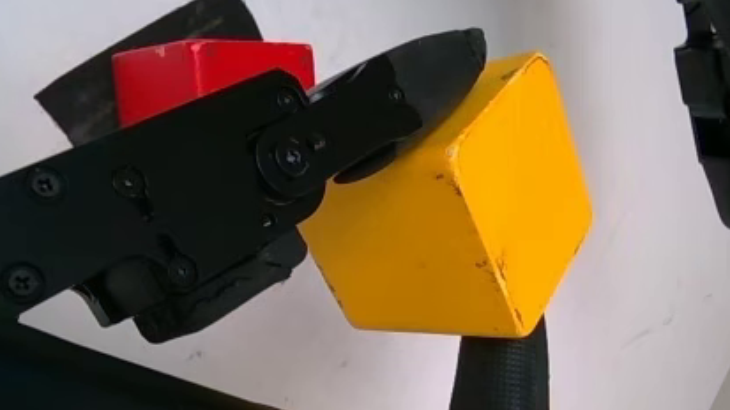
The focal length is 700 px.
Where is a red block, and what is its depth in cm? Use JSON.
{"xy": [163, 76], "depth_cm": 20.1}
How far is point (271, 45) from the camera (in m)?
0.21
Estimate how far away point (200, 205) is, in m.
0.08
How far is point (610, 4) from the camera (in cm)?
41.9
